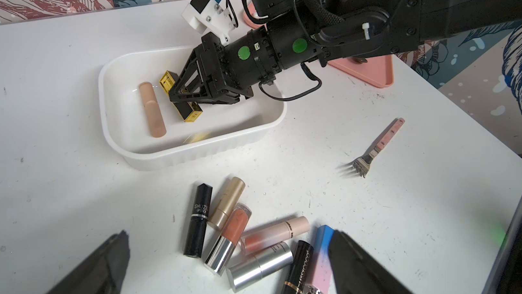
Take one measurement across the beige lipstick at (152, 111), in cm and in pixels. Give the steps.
Physical span: about 9.0 cm
Endpoints: (145, 81), (159, 137)
Span in the image = sqrt((159 - 145)^2 + (137 - 81)^2) = 58 px
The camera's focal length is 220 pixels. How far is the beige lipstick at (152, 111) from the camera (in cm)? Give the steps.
Depth = focal length * physical span / span in the image = 220 * 9.0 / 58 = 34.1 cm
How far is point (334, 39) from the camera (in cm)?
18.4
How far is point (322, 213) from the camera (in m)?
0.310
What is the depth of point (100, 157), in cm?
28.9
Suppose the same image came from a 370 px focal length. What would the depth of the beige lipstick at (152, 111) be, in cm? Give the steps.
Depth = focal length * physical span / span in the image = 370 * 9.0 / 58 = 57.4 cm
